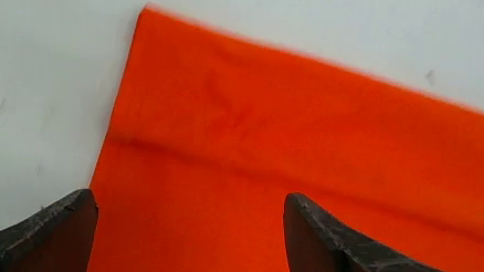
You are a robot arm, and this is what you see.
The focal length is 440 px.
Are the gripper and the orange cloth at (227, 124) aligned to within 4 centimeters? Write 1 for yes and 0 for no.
0

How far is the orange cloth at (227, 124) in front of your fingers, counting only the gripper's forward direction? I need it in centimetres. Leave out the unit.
12.0

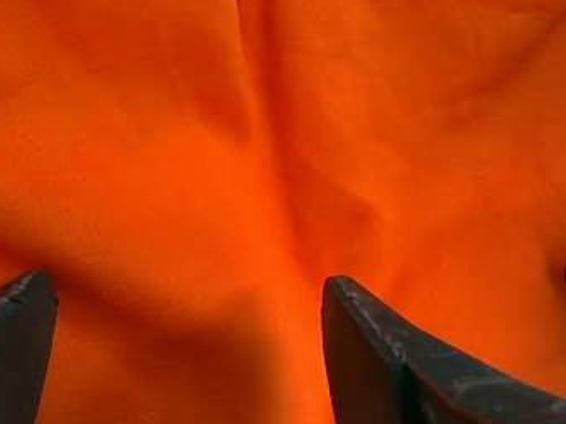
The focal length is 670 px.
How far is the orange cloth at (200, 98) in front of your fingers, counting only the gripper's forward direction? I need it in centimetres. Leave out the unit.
5.1

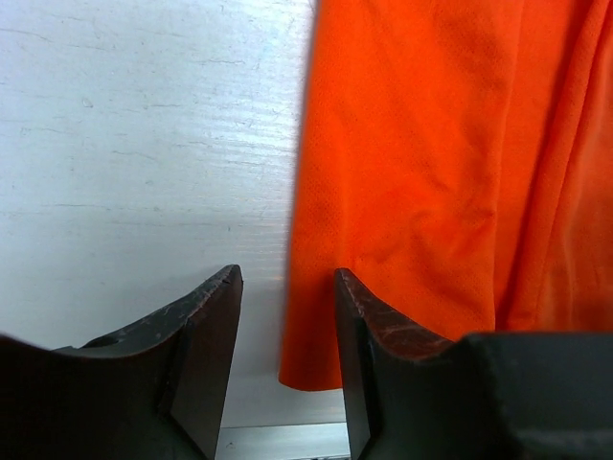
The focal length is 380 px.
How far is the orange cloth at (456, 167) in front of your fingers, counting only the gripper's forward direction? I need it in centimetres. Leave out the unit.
4.9

